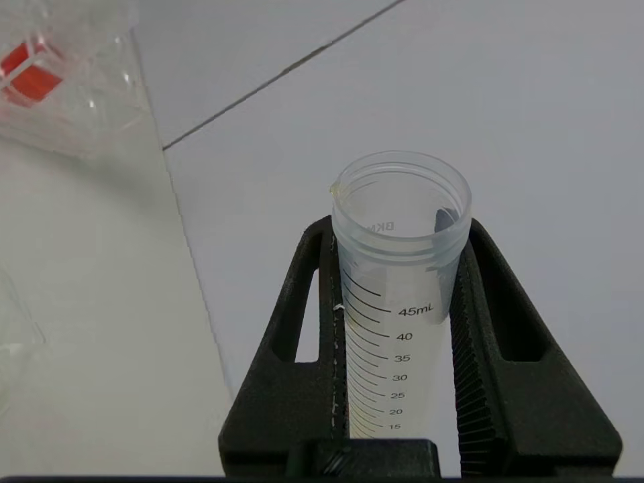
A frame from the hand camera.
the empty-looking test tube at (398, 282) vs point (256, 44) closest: The empty-looking test tube at (398, 282).
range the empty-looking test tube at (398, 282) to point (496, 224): 8 inches.
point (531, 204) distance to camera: 12 inches.
